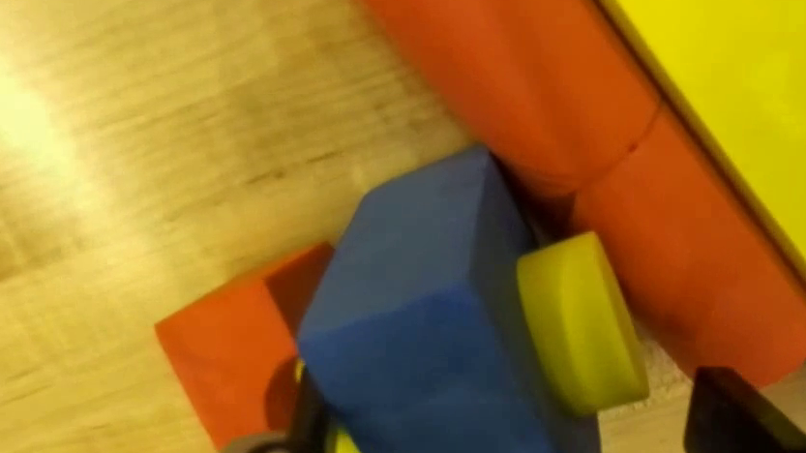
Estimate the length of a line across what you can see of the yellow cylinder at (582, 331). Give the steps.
Real span ≈ 3.8 cm
Endpoints: (552, 244), (609, 408)
Span in pixels = √((609 - 552)² + (408 - 244)²) = 174 px
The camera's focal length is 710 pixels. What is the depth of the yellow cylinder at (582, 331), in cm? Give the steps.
Depth = focal length · real span / span in pixels = 710 · 3.8 / 174 = 15.5 cm
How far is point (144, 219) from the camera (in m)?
0.208
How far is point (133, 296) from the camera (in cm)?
22.0
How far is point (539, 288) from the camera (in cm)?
14.9
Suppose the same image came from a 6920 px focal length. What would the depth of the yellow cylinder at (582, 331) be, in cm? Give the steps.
Depth = focal length · real span / span in pixels = 6920 · 3.8 / 174 = 151.1 cm
